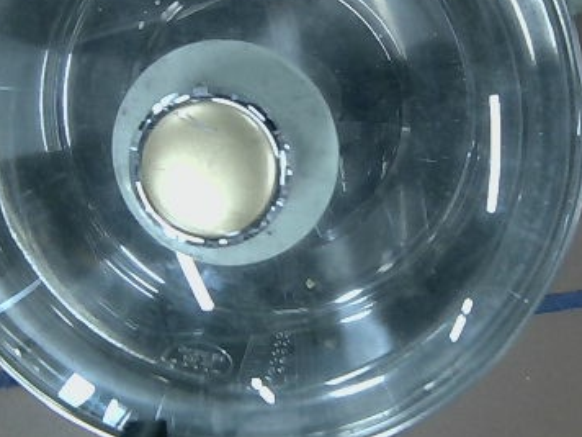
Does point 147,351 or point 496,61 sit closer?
point 496,61

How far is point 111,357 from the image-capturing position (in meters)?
0.31

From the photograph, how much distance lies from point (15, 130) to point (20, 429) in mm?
241

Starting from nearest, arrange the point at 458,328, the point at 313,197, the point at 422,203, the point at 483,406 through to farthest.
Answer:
the point at 313,197, the point at 458,328, the point at 422,203, the point at 483,406

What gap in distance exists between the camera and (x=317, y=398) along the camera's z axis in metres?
0.30

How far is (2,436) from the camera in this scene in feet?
1.56

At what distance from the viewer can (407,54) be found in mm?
313

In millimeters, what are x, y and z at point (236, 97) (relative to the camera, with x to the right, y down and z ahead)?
(-15, -34, 212)

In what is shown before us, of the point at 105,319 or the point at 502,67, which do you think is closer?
the point at 502,67

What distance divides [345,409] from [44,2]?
0.19 metres

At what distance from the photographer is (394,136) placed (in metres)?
0.33

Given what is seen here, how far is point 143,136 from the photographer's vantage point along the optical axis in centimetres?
21.5

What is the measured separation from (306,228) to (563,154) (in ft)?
0.34

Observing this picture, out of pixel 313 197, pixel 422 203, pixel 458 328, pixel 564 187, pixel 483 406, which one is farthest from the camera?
pixel 483 406

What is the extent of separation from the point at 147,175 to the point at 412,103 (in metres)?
0.14

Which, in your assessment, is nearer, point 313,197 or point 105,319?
point 313,197

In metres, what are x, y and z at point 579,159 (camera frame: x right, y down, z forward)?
(0.103, -0.021, 0.266)

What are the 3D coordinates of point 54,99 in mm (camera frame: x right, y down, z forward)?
(-94, -48, 306)

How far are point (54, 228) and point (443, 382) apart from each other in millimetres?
163

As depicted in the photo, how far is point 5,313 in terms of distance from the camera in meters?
0.30

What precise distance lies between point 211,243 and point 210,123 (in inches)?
1.37

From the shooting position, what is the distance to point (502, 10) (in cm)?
27.0

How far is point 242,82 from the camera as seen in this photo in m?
0.23
